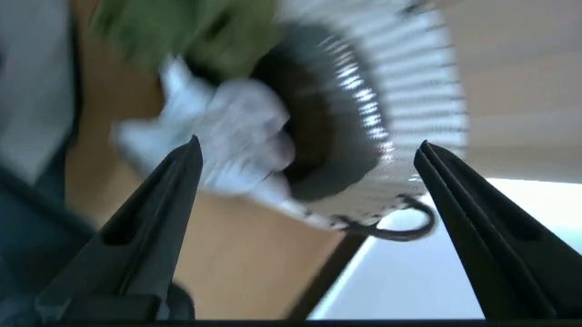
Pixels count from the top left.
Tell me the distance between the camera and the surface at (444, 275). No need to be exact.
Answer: The image puts the surface at (444, 275) at a depth of 723 millimetres.
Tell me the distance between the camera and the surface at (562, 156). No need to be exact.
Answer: The image puts the surface at (562, 156) at a depth of 670 millimetres.
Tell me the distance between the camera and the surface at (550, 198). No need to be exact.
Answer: The image puts the surface at (550, 198) at a depth of 676 millimetres.
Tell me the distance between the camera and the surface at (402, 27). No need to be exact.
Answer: The image puts the surface at (402, 27) at a depth of 519 millimetres.
